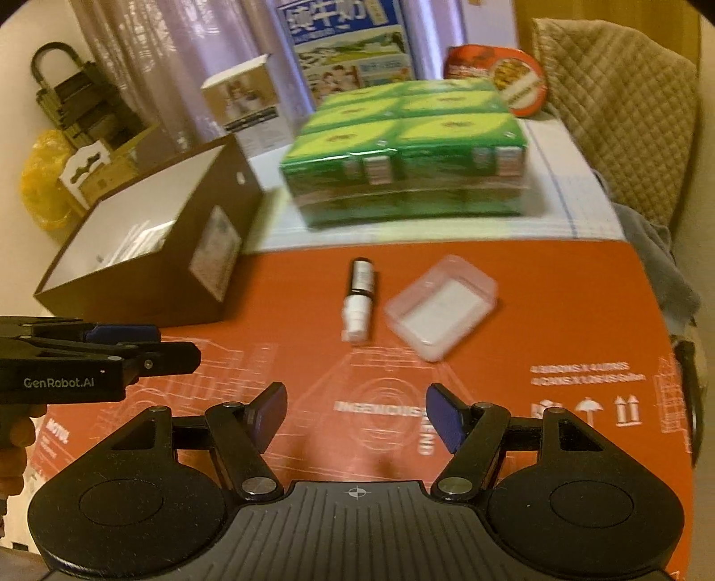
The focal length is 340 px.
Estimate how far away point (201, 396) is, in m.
0.30
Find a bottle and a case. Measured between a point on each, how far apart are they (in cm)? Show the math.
Bottle: pixel (359, 298), depth ≈ 30.4 cm
Case: pixel (443, 306), depth ≈ 29.6 cm
Difference across the image ≈ 7.6 cm
Depth difference = 30.4 - 29.6 = 0.8 cm
Total distance = sqrt(difference across the image^2 + depth difference^2) = sqrt(7.6^2 + 0.8^2) = 7.6 cm
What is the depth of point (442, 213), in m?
0.36
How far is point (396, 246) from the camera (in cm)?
36.1
